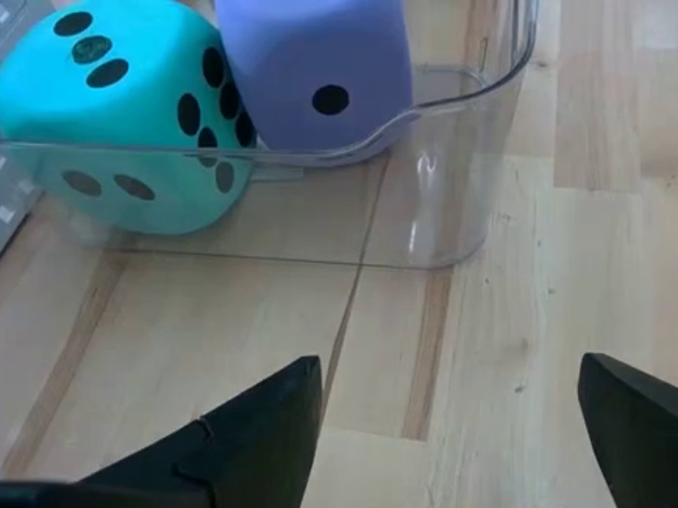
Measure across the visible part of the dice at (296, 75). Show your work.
True size: about 7.9 cm
Opposite edges: (235, 75), (410, 75)
Size in the image = 410 - 235 = 175 px
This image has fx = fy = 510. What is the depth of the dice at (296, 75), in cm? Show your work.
Depth = focal length * true size / size in the image = 510 * 7.9 / 175 = 23.0 cm
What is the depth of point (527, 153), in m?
0.270
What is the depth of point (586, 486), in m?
0.187
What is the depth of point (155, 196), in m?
0.225
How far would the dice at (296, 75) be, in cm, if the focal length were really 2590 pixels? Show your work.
Depth = focal length * true size / size in the image = 2590 * 7.9 / 175 = 116.9 cm
